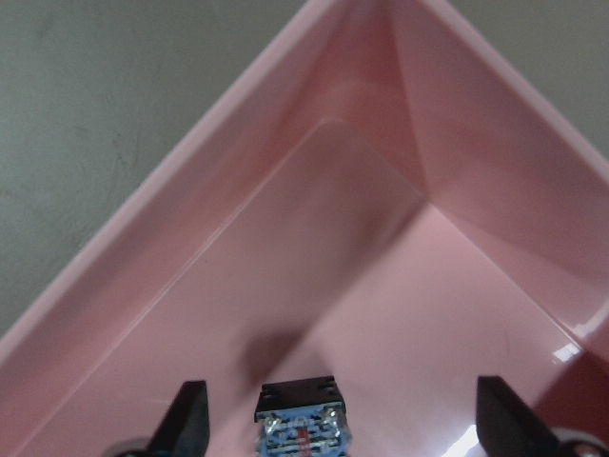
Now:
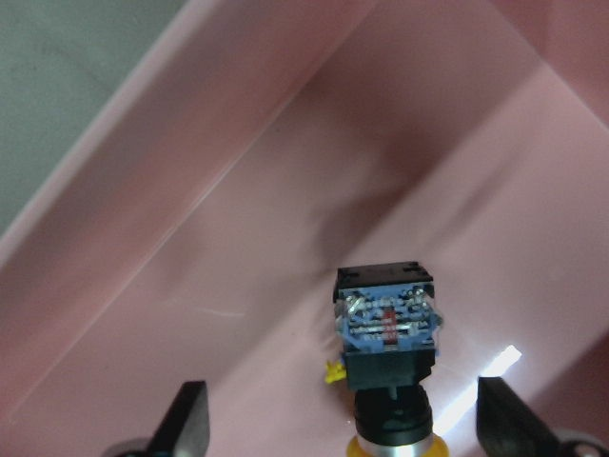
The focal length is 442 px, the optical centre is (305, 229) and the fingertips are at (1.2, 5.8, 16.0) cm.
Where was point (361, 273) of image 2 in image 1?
[280, 393]
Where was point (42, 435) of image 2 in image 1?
out of view
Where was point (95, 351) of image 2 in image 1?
out of view
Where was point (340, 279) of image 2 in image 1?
[260, 399]
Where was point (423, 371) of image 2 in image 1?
out of view
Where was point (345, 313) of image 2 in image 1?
[264, 434]
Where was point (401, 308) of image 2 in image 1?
[313, 428]
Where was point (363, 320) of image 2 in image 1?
[279, 440]
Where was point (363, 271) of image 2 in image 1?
[283, 390]
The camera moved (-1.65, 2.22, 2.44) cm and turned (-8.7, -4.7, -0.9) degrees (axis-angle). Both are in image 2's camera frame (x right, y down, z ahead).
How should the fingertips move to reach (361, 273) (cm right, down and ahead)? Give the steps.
In image 1: (280, 393)
Lens distortion: small
Without the rotation = (280, 393) rotated by (8.7, 4.7, 0.9) degrees = (315, 320)
Parallax in y = 320 - 273 = 47 px
Pixels from centre = 320 - 229 = 91 px
Depth = (focal length * move down - pixels from centre * move ahead) / parallax = (442 * 2.22 - 91 * 2.44) / 47 = (981.24 - 222.04) / 47 = 759.2 / 47 = 16.2 cm
Right of the camera = (x - centre x) * depth / focal length = (361 - 305) * 16.2 / 442 = 2.1 cm
Down from the camera = (y - centre y) * depth / focal length = (273 - 229) * 16.2 / 442 = 1.6 cm
From the fingertips = (right, down, depth) - fingertips = (2.1, 1.6, 16.2) - (1.2, 5.8, 16.0) = (0.9, -4.2, 0.2) cm
Would the fingertips close on that exact spot? no
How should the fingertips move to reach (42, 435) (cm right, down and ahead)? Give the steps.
In image 1: out of view, so can't triangulate
Depth by eye ≈ 19.8 cm
Right of the camera = (x - centre x) * depth / focal length = (42 - 305) * 19.8 / 442 = -11.8 cm
Down from the camera = (y - centre y) * depth / focal length = (435 - 229) * 19.8 / 442 = 9.2 cm
From the fingertips = (right, down, depth) - fingertips = (-11.8, 9.2, 19.8) - (1.2, 5.8, 16.0) = (-13.0, 3.4, 3.8) cm
Would the fingertips close on that exact spot? no
